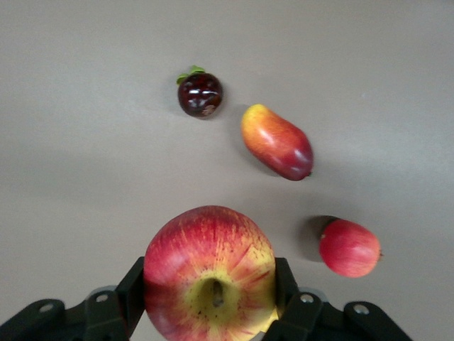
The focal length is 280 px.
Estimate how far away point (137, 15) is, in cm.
38.3
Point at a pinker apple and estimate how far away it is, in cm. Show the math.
Pixel: (350, 251)
Edges: (337, 272), (361, 225)
Size in the image = sqrt((361 - 337)^2 + (272 - 225)^2) = 53 px
Physical size ≈ 7.2 cm
Distance = focal length * physical size / size in the image = 280 * 7.2 / 53 = 38.0 cm
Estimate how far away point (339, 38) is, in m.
0.389
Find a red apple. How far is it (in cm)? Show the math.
Pixel: (208, 266)
Edges: (144, 273), (274, 273)
Size in the image = 274 - 144 = 130 px
Physical size ≈ 6.3 cm
Distance = focal length * physical size / size in the image = 280 * 6.3 / 130 = 13.6 cm
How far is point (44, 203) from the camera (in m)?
0.418
